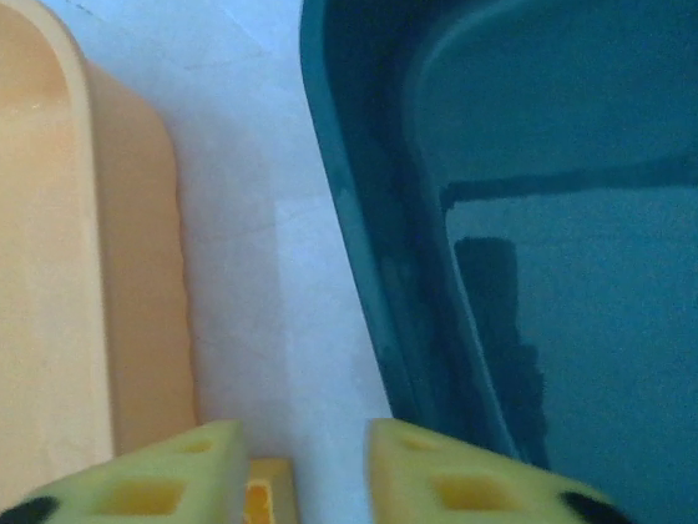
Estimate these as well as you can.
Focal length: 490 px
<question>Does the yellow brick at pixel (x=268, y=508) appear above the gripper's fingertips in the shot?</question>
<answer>no</answer>
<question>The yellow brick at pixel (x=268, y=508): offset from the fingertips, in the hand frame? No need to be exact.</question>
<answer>11 mm left, 66 mm down and 36 mm forward</answer>
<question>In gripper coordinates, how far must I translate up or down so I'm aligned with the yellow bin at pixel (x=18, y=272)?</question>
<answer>26 mm down</answer>
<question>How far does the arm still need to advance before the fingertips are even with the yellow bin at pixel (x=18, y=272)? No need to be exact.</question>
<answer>120 mm</answer>
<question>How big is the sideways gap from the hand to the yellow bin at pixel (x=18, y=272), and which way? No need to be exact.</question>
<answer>124 mm left</answer>
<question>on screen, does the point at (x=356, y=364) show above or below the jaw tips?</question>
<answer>above</answer>
